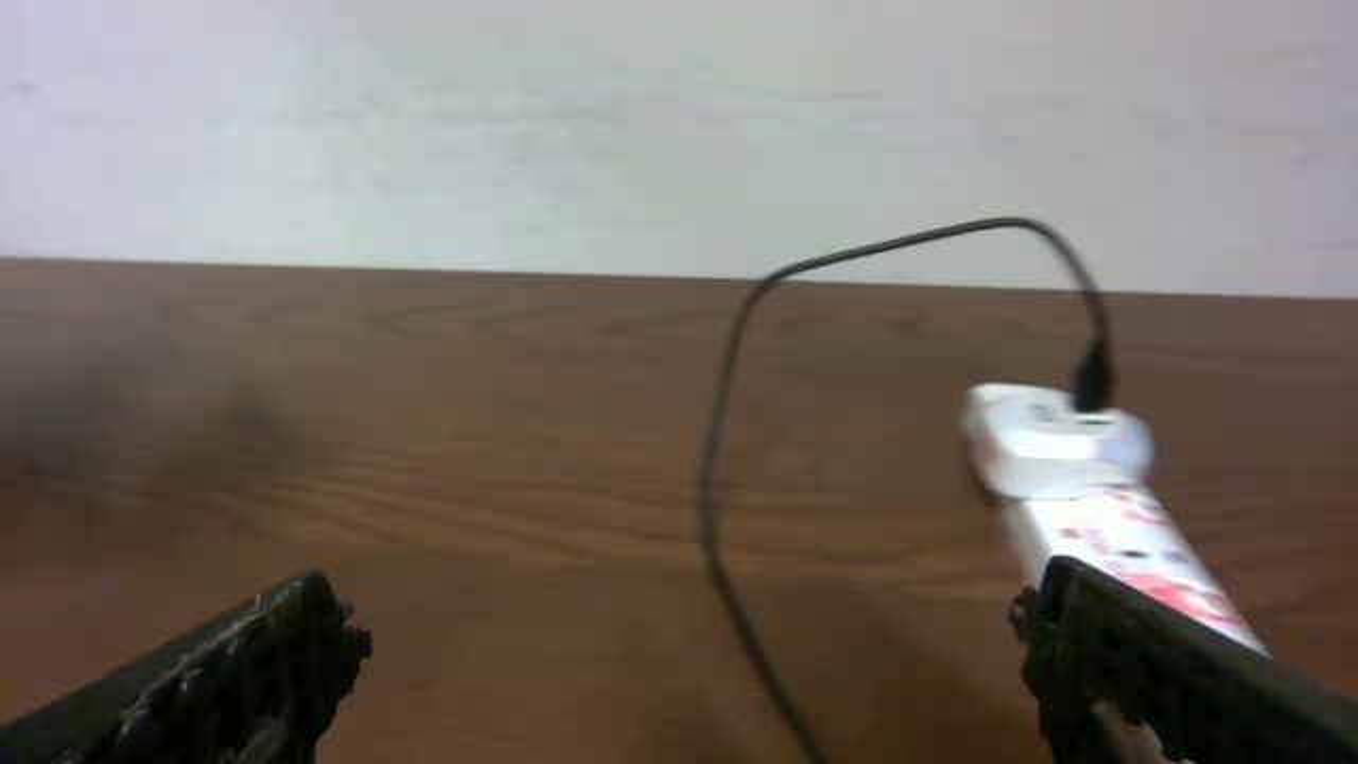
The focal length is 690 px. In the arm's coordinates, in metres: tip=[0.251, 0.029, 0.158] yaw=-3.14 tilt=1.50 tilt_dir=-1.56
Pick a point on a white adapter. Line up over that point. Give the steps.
White adapter: pixel (1057, 457)
Spot straight below the gripper: below the picture
Offset right in the picture ≈ 0.166 m
Offset up in the picture ≈ 0.189 m
Picture right, in the arm's axes = (cos(yaw), sin(yaw)) = (cos(-3.14), sin(-3.14)) = (-1.000, -0.002)
Picture up, in the arm's axes = (-sin(yaw), cos(yaw)) = (0.002, -1.000)
Move = offset right × picture right + offset up × picture up = 0.166 × (-1.000, -0.002) + 0.189 × (0.002, -1.000) = (-0.166, -0.189) m
New position = tip + move = (0.251, 0.029) + (-0.166, -0.189) = (0.085, -0.160) m
Length of the move = √((-0.166)² + (-0.189)²) = 0.252 m
Lined up before moving (within 0.02 m)? 0.252 ≥ 0.02, so no
